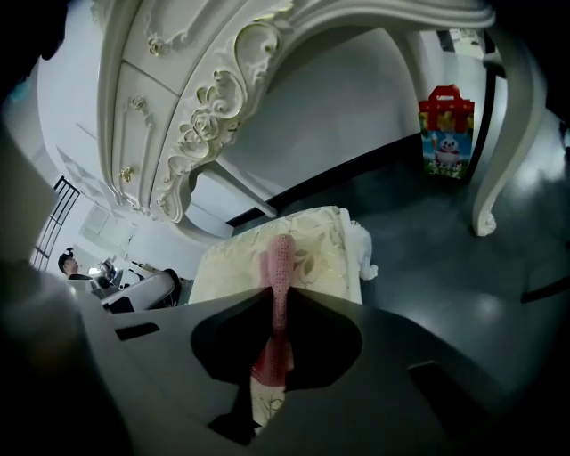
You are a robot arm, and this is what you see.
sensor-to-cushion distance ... 0.11 m
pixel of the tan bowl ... Tan bowl not found
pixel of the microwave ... Can't see any microwave
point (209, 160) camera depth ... 0.18 m
